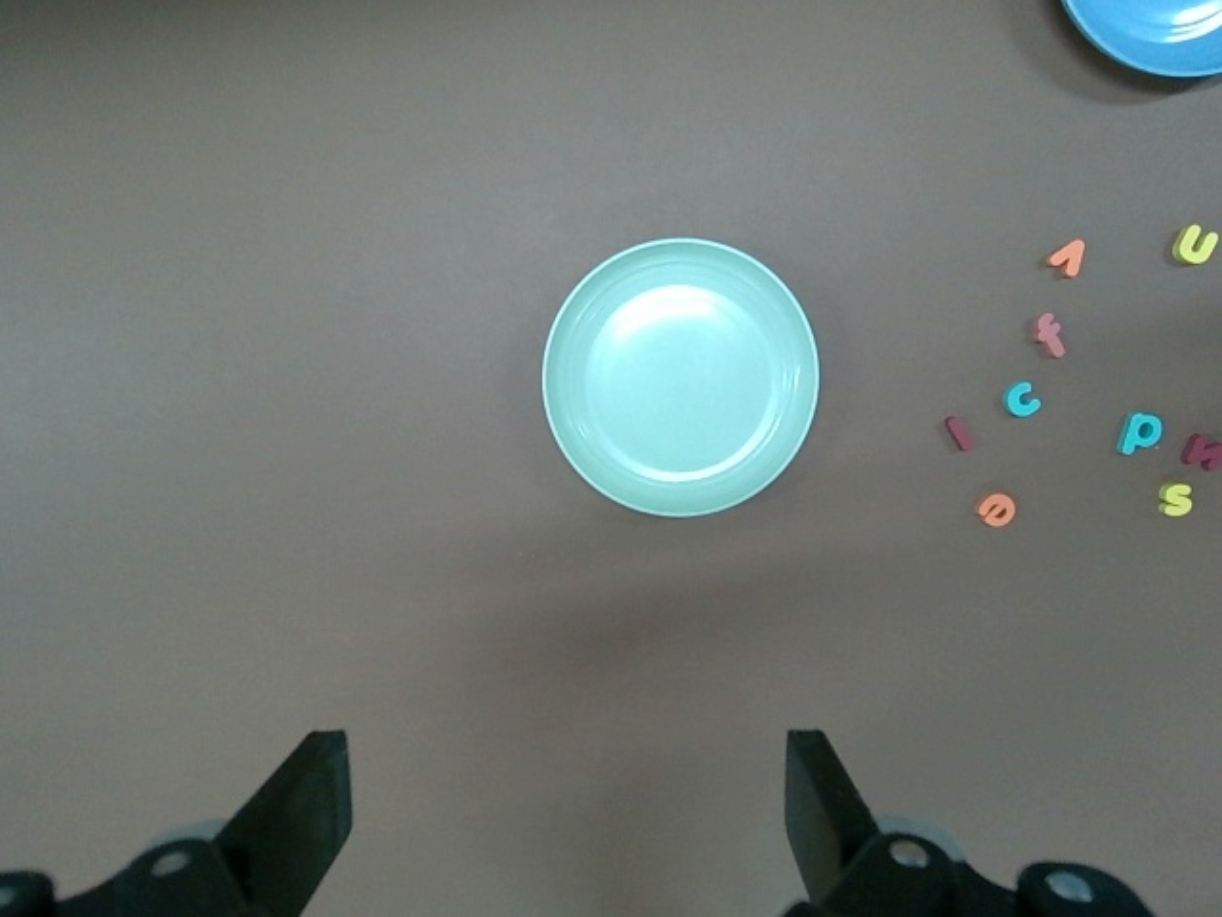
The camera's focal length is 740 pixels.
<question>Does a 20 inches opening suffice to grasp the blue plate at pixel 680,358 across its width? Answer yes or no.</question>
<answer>yes</answer>
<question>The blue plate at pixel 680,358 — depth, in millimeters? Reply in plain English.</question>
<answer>The distance between the lens and the blue plate at pixel 680,358 is 543 millimeters.</answer>
